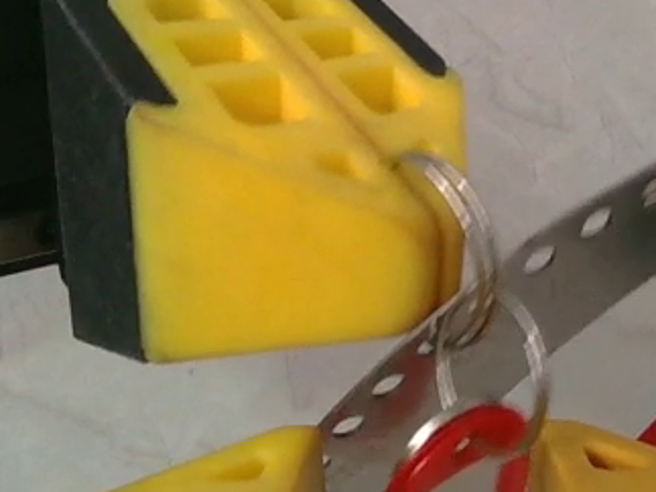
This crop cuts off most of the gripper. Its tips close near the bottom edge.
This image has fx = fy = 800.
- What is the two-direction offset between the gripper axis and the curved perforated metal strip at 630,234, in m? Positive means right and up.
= 0.025, 0.022
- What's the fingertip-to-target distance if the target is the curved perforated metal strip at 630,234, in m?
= 0.037
